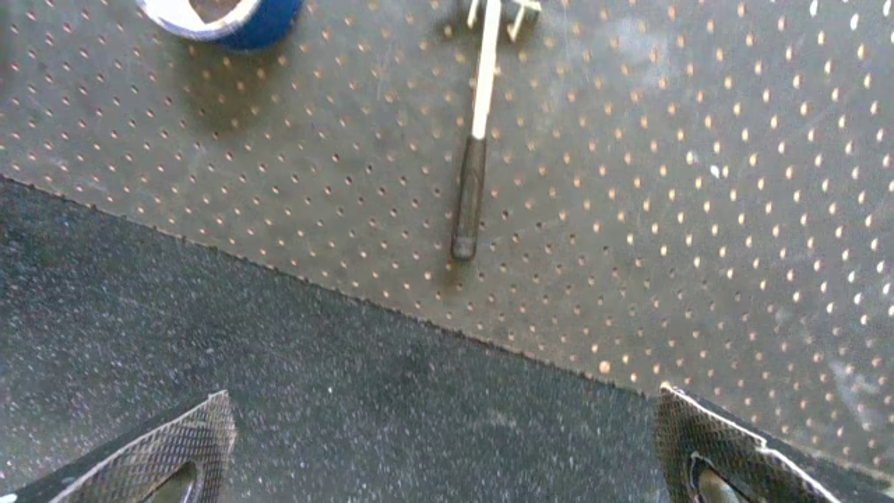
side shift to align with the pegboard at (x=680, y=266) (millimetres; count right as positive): 167
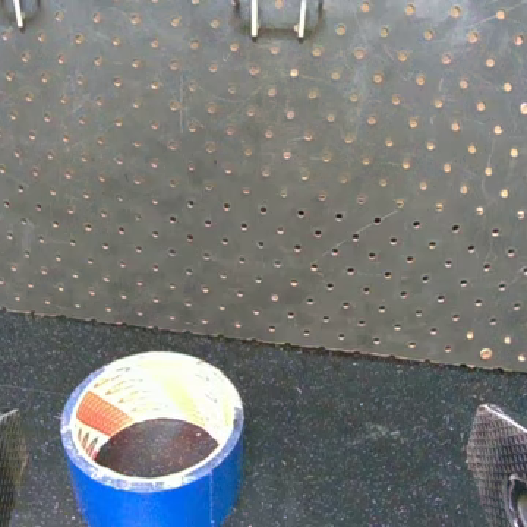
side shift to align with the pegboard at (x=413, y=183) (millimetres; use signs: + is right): 103
